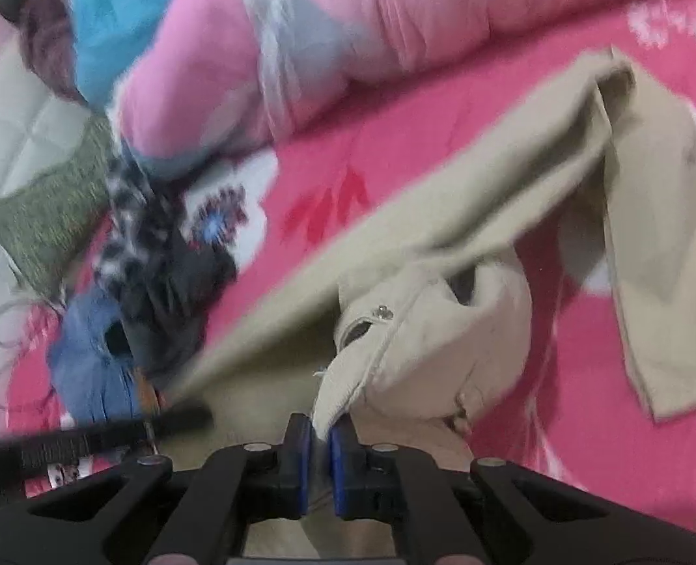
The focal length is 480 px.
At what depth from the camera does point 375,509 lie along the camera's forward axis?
0.302 ft

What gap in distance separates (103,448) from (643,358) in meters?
0.312

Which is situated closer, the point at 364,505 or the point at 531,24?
the point at 364,505

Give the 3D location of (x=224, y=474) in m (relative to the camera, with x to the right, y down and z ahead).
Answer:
(-0.023, 0.036, 0.084)

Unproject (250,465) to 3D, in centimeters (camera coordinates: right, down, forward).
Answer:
(-2.0, 3.8, 9.4)

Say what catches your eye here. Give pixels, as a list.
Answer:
- beige trousers [445,325]

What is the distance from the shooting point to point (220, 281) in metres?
0.577

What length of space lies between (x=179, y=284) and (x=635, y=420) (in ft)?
1.648

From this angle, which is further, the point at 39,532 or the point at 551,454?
the point at 551,454

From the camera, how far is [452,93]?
18.86 inches

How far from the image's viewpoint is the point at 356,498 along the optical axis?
92mm

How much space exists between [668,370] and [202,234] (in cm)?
58.9

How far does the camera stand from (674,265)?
25.3 cm

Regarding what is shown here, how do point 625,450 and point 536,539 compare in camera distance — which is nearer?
point 536,539

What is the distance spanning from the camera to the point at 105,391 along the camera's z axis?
584 mm

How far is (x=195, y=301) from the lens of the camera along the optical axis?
56.9 cm

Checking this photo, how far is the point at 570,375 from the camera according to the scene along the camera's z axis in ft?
0.958

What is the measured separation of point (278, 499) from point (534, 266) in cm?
28.8
